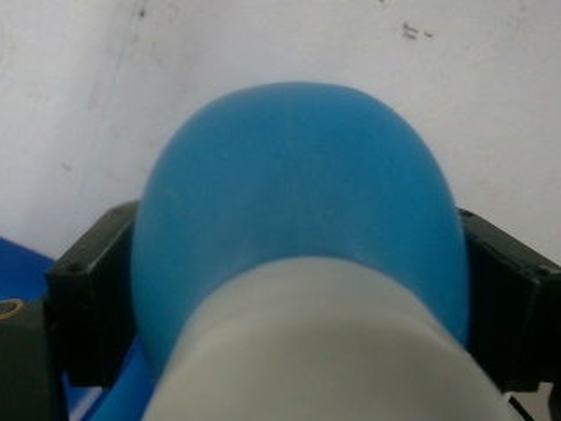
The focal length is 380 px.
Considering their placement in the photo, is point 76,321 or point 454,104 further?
point 454,104

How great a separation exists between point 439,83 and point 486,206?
73mm

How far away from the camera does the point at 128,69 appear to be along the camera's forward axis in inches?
7.72

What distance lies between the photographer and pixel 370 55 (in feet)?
0.656

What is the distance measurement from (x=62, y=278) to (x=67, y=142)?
6.59 inches

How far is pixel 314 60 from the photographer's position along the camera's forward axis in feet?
0.654

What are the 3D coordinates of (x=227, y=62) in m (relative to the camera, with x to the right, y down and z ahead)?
(-0.028, -0.078, 0.198)

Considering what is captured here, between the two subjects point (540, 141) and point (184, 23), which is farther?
point (540, 141)

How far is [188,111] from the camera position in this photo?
0.203 m

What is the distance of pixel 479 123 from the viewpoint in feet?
0.691

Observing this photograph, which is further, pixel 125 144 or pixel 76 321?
pixel 125 144

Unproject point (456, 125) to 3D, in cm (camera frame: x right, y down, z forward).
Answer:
(9.3, -4.5, 21.0)

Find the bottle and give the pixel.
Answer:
[298,200]

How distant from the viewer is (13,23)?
18.8cm

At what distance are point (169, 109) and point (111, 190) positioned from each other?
0.189ft

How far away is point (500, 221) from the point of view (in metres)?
0.224

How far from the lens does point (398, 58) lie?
7.91 inches

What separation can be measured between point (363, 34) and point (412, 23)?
2.5cm
